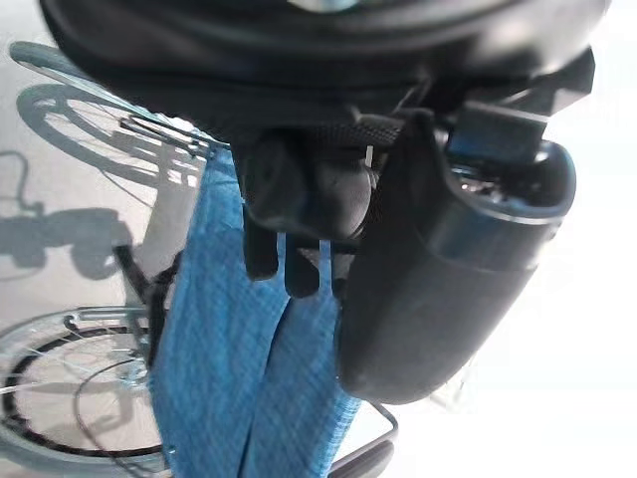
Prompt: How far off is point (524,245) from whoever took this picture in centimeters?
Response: I'd estimate 4.6 cm.

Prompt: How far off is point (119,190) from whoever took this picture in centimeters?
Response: I'd estimate 63.5 cm.

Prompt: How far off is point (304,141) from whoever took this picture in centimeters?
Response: I'd estimate 6.8 cm.

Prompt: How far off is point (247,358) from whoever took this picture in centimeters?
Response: I'd estimate 26.1 cm.

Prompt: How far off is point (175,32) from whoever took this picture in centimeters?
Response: I'd estimate 4.4 cm.

